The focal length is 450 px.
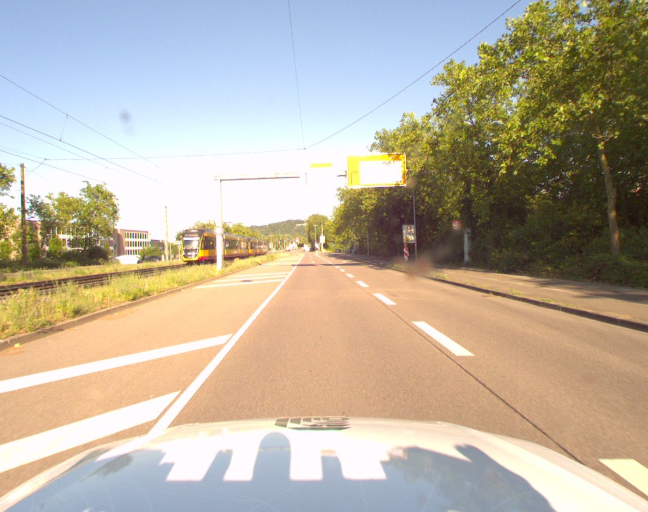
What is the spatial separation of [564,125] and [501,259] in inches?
351

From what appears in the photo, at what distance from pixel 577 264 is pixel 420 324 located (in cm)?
1157

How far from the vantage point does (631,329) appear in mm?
8316

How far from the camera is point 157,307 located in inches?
461

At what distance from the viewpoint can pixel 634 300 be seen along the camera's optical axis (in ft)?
36.4

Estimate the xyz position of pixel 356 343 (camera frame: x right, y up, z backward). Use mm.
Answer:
(498, -1360, -7252)

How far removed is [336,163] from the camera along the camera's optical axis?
28.6 metres

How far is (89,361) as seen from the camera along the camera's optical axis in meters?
6.16

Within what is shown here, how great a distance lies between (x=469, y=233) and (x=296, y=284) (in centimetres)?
1438

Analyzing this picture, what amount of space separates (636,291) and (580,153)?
48.2ft

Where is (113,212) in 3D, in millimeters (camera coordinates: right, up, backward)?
(-30402, 6088, -64043)

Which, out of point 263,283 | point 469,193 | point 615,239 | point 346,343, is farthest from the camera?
point 469,193

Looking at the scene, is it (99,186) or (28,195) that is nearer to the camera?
(28,195)

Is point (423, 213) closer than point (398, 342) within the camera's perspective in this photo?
No

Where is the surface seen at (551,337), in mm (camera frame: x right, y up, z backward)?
(3713, -1314, -7656)

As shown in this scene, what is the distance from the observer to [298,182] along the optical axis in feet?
93.1

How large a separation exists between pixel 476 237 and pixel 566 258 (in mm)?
10070

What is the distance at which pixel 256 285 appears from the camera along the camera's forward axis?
1904cm

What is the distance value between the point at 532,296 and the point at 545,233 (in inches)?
375

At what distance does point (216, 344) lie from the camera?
23.6 feet

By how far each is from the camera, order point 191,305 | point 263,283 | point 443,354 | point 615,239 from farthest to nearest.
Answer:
1. point 263,283
2. point 615,239
3. point 191,305
4. point 443,354

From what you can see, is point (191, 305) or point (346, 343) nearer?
point (346, 343)

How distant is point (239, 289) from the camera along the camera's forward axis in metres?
16.9
